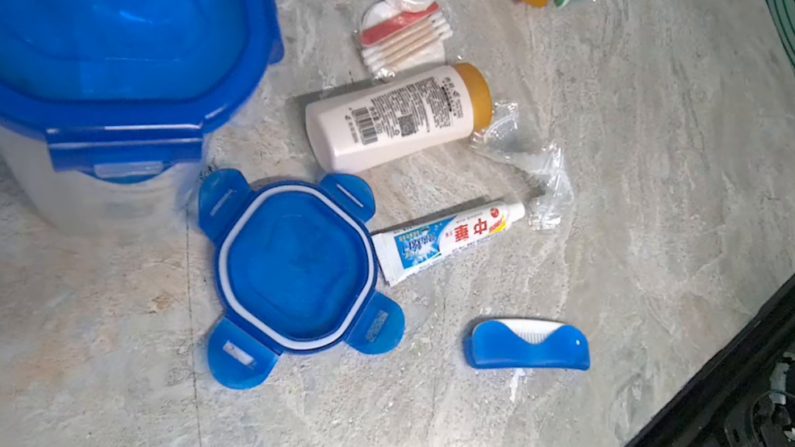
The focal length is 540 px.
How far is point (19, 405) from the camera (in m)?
0.227
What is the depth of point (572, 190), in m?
0.397
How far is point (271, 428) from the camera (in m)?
0.272
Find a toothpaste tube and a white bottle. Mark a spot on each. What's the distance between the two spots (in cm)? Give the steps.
Toothpaste tube: at (417, 246), depth ≈ 32.4 cm
White bottle: at (374, 125), depth ≈ 31.2 cm
Difference across the image ≈ 6.9 cm
Depth difference = 32.4 − 31.2 = 1.2 cm
Straight-line distance = √(difference across the image² + depth difference²) = √(6.9² + 1.2²) = 7.0 cm
